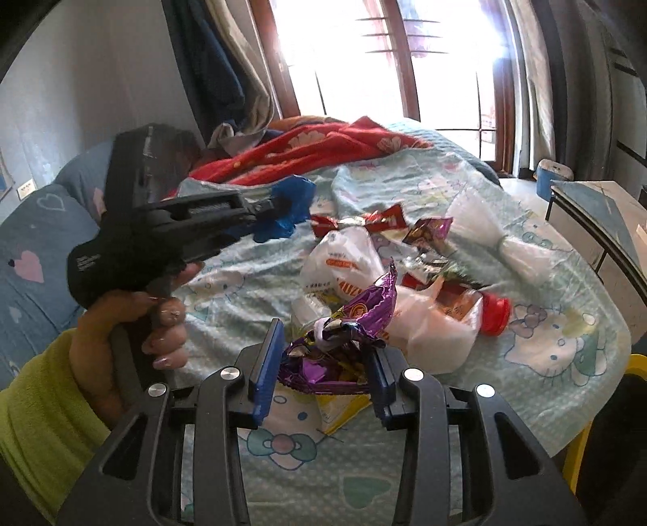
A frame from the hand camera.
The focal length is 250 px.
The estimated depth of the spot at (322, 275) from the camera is 215 millimetres.
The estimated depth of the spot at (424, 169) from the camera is 408 millimetres.
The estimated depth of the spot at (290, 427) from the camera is 149 millimetres.
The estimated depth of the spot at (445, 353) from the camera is 123 millimetres.
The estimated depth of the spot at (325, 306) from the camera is 185 millimetres.
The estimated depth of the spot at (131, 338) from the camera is 116 millimetres.
